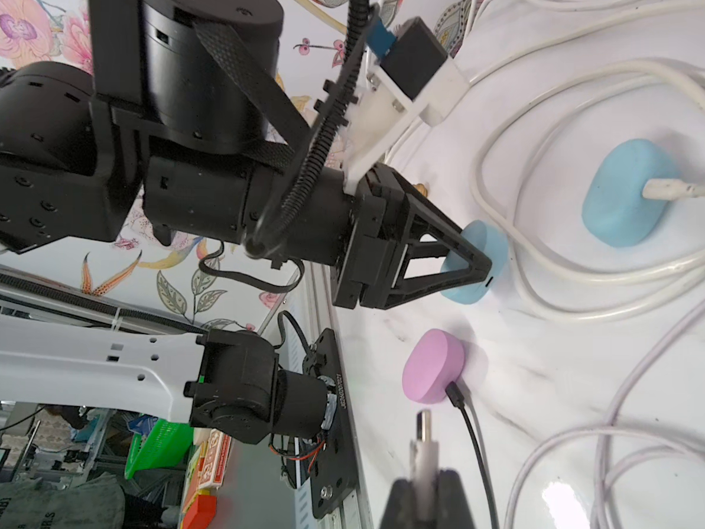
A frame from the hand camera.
The estimated depth of the spot at (622, 103) from the camera is ten inches.
The camera is separated from the spot at (455, 78) by eight inches.
The picture puts the spot at (117, 284) at a depth of twenty-eight inches.
The picture puts the spot at (303, 292) at a depth of twenty-six inches.
The camera sees the spot at (577, 239) at a depth of ten inches.
